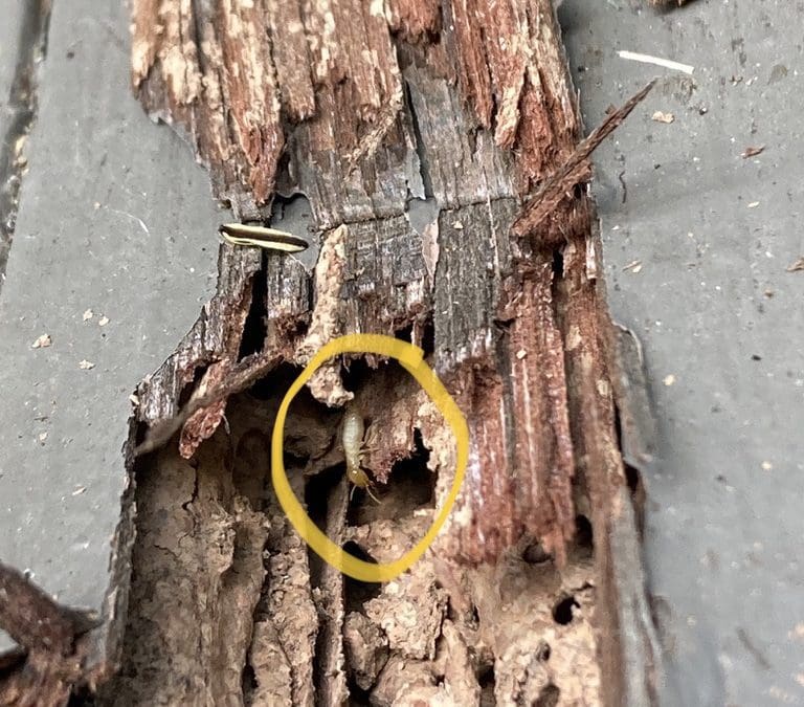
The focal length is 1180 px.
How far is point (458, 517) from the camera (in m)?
0.061
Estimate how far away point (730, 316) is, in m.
0.063
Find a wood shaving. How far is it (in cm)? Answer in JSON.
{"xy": [656, 61], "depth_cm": 7.3}
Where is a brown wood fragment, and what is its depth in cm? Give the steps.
Location: (573, 169)
Edges: (516, 234), (653, 80)
Apparent size = √((653 − 516)² + (234 − 80)²) = 206 px
True size ≈ 1.1 cm
Distance = focal length × true size ÷ apparent size = 1180 × 1.1 ÷ 206 = 6.3 cm
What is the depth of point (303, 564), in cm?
6.7
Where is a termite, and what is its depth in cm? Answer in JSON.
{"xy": [355, 448], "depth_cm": 6.9}
